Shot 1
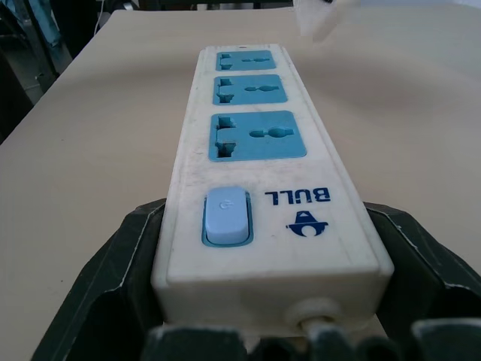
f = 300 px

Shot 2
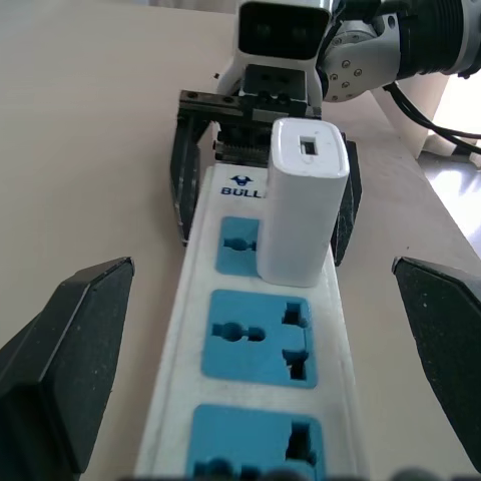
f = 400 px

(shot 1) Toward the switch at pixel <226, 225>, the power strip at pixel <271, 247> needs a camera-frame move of 0.4 inches left, 0.2 inches up and 0.1 inches forward.
